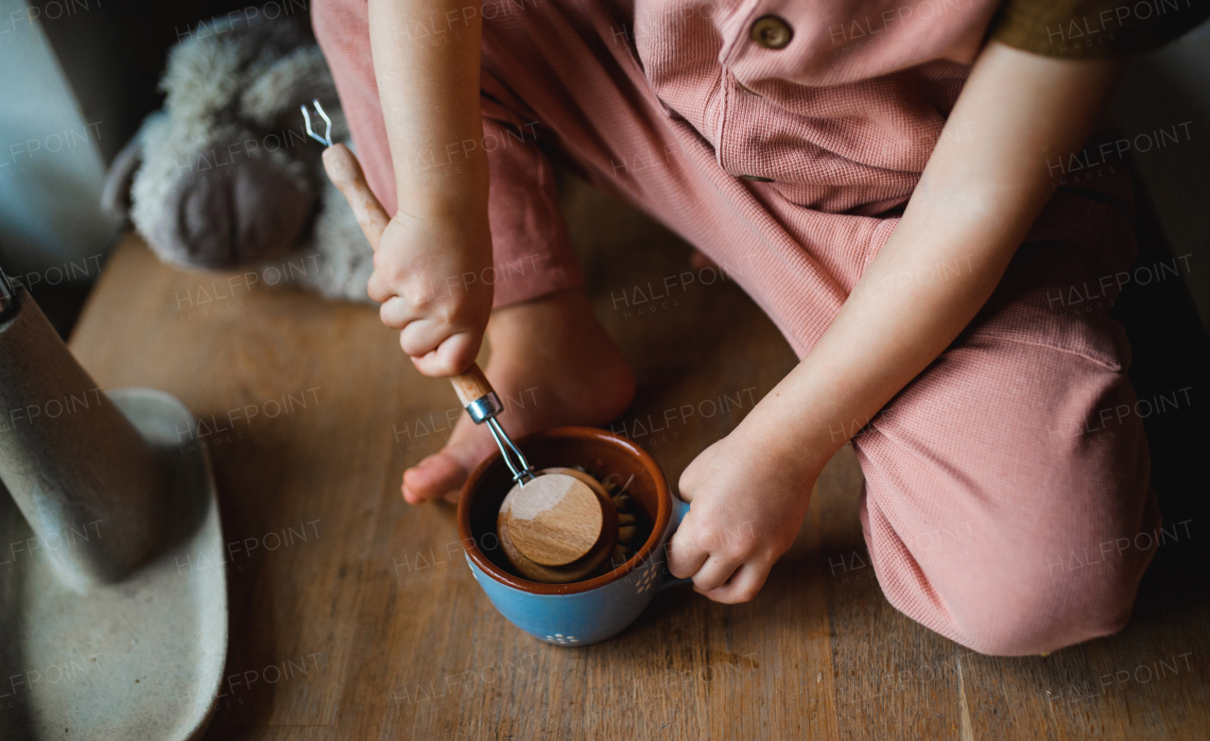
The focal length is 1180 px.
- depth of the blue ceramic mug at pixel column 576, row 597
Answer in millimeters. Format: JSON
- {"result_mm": 514}
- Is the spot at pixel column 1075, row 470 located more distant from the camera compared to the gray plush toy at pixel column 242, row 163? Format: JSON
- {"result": false}
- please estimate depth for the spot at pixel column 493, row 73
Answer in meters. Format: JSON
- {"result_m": 0.629}
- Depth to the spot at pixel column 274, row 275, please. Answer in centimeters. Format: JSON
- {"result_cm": 80.6}
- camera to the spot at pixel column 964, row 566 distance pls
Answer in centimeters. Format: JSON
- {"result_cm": 51.4}
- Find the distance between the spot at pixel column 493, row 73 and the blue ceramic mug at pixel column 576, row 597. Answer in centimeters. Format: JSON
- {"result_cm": 28.6}
